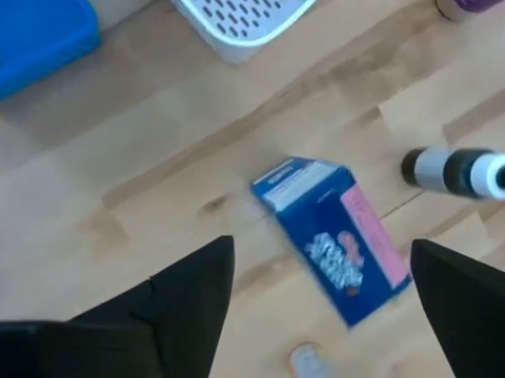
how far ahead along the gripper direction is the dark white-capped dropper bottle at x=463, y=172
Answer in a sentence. Looking down the gripper's axis, the fingertips are behind the dark white-capped dropper bottle at x=463, y=172 by 4.5 in.
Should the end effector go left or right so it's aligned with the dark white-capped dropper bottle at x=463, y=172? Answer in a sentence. The lateral correction needed for the dark white-capped dropper bottle at x=463, y=172 is to the right.
